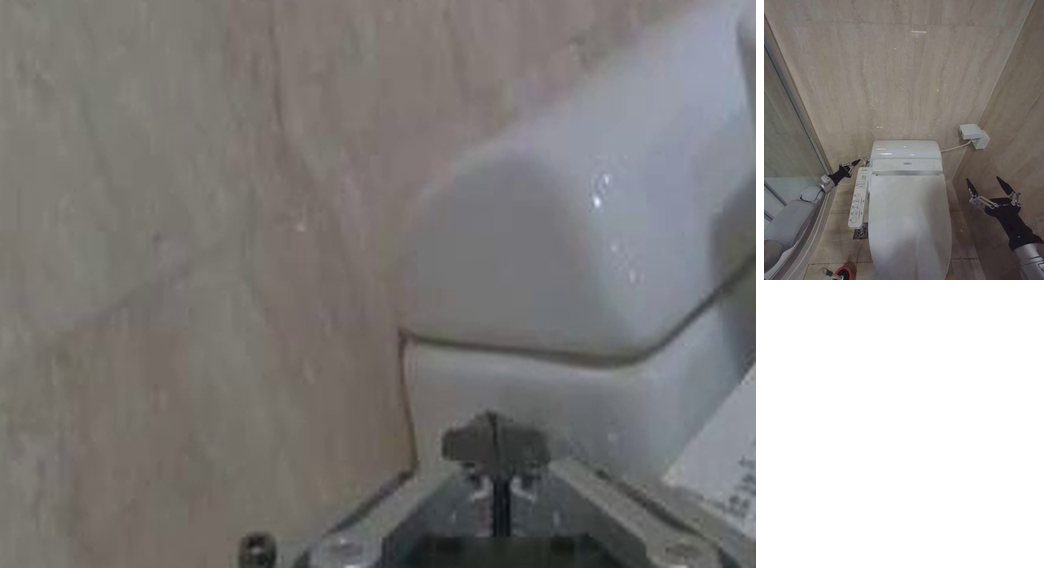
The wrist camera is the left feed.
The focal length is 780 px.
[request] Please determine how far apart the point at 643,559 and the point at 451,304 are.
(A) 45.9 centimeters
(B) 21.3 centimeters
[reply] B
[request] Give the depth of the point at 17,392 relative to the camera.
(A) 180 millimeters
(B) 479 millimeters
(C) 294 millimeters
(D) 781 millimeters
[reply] C
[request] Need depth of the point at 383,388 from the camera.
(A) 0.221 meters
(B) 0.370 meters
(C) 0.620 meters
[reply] B
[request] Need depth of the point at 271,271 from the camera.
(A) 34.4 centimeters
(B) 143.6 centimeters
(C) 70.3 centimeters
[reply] A
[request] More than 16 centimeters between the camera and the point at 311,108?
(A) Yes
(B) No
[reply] A
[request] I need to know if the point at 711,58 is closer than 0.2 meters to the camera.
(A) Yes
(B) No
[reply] B
